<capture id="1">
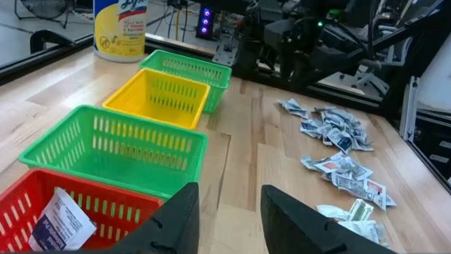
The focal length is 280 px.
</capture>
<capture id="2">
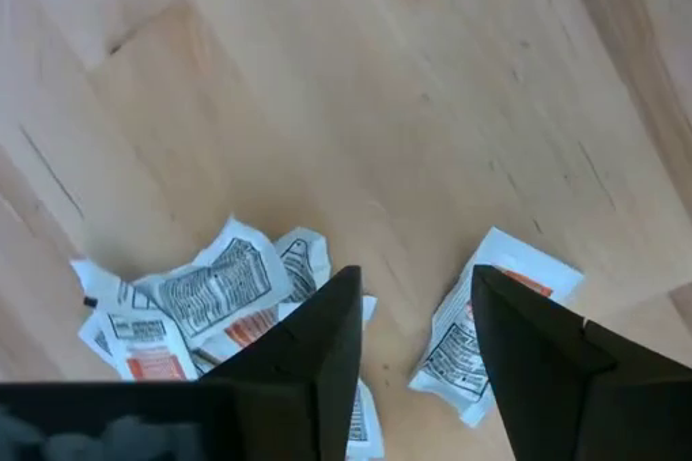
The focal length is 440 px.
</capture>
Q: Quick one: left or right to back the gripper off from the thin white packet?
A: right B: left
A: A: right
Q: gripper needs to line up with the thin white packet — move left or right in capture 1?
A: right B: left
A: B: left
